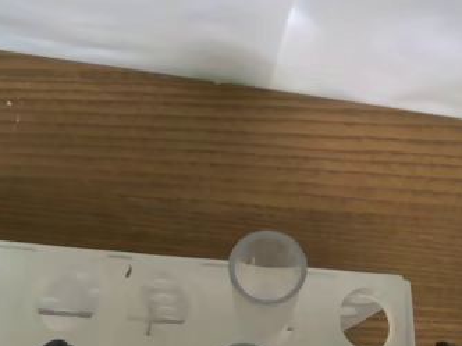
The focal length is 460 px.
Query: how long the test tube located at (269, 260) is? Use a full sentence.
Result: The estimate for the length of the test tube located at (269, 260) is 3.1 centimeters.
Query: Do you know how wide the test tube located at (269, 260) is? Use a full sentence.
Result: The real-world width of the test tube located at (269, 260) is close to 2.2 centimeters.
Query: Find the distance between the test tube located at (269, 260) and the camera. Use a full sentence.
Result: Judging by eye, the test tube located at (269, 260) is 14.3 centimeters from the camera.
